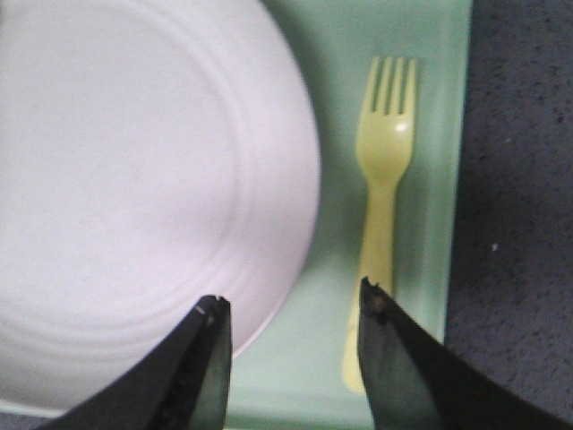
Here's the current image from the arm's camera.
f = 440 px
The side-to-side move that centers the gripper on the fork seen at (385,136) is 0.043 m right.
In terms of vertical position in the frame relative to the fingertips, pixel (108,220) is further up.
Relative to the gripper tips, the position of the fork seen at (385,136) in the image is higher.
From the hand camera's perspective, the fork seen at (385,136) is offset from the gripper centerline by 0.029 m up.
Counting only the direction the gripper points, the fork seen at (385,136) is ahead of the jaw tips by 0.105 m.
